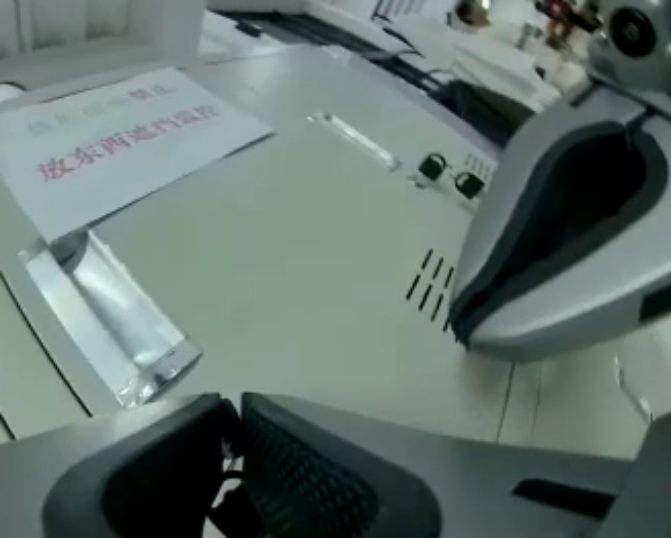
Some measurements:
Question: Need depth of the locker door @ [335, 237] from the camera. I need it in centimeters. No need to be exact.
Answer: 23 centimeters

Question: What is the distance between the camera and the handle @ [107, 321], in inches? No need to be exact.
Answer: 5 inches

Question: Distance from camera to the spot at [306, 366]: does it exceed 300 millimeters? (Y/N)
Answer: N

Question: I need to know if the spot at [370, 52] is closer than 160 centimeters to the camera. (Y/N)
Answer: N

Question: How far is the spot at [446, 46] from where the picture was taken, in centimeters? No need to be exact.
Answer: 107 centimeters

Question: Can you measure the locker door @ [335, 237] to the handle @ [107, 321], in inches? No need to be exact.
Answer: 6 inches

